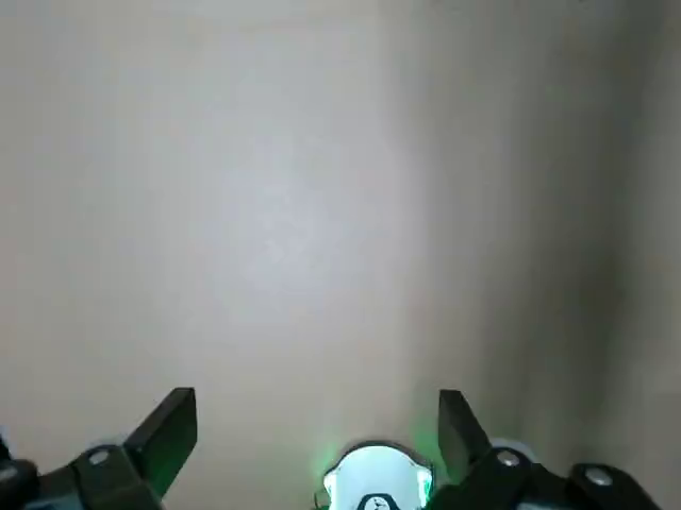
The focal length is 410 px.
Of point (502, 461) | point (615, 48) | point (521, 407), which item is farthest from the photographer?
point (521, 407)

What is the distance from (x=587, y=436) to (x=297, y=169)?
2.130ft

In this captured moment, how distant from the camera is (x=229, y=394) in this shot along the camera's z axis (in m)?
0.68

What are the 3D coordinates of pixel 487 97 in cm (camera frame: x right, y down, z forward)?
(18.2, -20.5, 51.2)

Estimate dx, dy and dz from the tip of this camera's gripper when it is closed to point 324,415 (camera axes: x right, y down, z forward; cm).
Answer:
(-2.3, 21.1, 53.7)

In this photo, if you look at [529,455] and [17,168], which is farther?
[529,455]

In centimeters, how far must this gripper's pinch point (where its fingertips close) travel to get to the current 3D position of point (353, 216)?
43.0

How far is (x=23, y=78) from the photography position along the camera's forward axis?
20.45 inches

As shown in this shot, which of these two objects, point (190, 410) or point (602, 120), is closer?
point (190, 410)

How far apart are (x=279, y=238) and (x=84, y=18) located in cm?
35.5

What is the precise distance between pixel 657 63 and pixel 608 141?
9.8 cm

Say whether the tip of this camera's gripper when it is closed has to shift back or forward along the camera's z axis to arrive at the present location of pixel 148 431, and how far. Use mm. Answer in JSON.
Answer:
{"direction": "back", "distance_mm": 46}

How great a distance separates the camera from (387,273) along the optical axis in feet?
1.97

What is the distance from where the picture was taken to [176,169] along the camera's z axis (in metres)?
0.56

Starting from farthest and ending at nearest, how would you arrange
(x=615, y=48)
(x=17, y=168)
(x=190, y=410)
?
1. (x=17, y=168)
2. (x=615, y=48)
3. (x=190, y=410)

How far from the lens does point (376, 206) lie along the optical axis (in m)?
0.56

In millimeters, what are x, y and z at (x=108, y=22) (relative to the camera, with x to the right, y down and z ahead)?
(-283, -288, 495)

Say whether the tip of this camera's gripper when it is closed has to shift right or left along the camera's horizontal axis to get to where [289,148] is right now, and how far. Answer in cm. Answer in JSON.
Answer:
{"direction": "left", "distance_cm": 6.0}

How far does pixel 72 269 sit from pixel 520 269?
2.161ft

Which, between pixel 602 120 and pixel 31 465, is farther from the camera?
pixel 602 120

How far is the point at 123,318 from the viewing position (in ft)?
2.09

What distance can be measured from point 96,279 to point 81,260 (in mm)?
35

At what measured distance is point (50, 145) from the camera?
0.55 metres

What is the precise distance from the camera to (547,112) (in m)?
0.52

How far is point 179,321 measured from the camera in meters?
0.64

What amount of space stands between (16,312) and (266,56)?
1.807ft

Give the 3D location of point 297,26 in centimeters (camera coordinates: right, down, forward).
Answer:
(-5.4, -28.1, 49.0)
